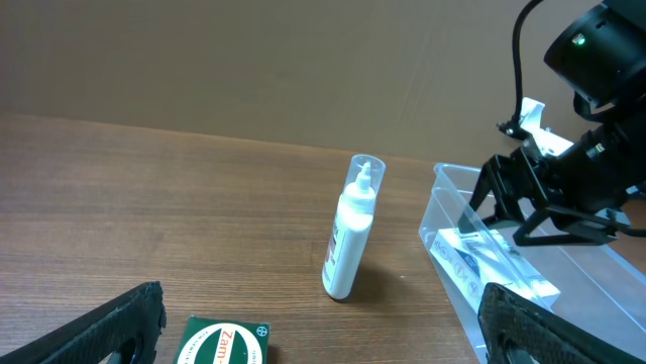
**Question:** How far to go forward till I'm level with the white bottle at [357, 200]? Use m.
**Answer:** About 0.170 m, forward only.

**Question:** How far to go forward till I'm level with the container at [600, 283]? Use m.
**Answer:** About 0.157 m, forward only.

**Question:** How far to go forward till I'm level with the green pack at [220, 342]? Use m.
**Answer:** About 0.084 m, forward only.

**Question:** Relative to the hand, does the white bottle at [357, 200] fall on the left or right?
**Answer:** Hmm, right.

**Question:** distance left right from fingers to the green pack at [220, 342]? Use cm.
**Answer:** It comes to 7.1 cm to the left.

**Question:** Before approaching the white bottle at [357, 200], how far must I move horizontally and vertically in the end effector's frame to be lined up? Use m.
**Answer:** The gripper should go 0.029 m to the right and 0.062 m down.

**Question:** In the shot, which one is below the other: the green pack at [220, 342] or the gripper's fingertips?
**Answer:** The green pack at [220, 342] appears below the gripper's fingertips in the shot.

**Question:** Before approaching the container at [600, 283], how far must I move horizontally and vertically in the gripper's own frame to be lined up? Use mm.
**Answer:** The alignment correction needed for the container at [600, 283] in gripper coordinates is 255 mm to the right and 143 mm down.

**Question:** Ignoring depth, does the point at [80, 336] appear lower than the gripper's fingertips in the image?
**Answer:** Yes.

